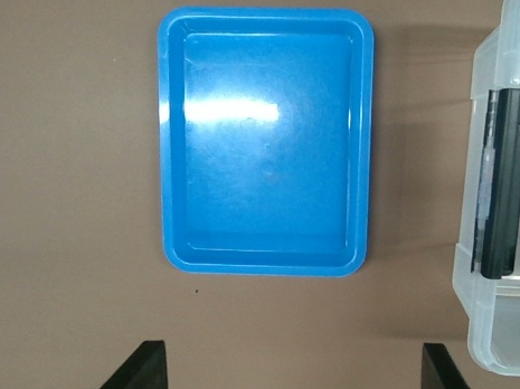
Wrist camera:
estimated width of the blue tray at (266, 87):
26 cm.
